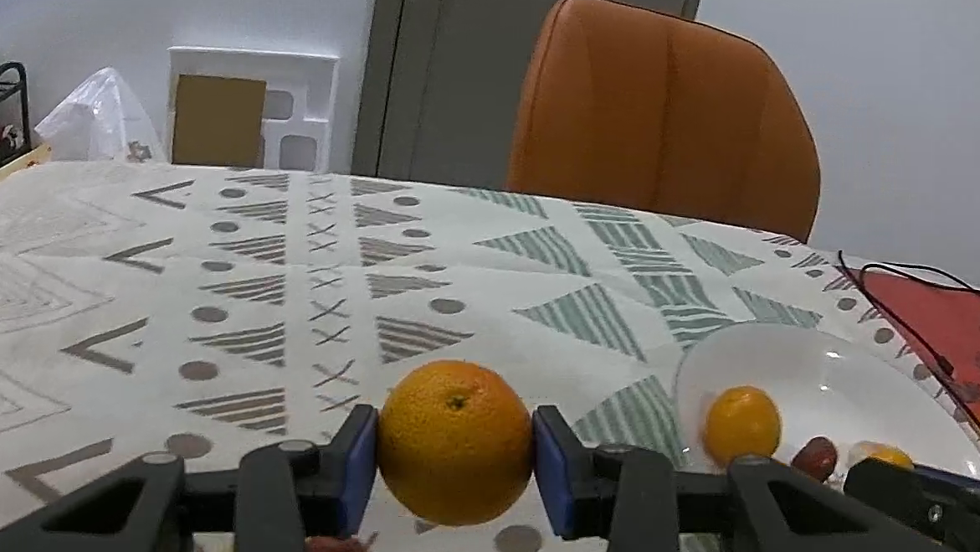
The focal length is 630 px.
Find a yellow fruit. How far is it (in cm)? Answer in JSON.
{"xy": [454, 432], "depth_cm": 12.7}
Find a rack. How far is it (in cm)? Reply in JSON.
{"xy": [7, 81], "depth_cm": 136.8}
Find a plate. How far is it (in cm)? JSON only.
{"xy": [825, 384], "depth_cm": 31.2}
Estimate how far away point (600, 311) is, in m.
0.368
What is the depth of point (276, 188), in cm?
43.5
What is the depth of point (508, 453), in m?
0.129
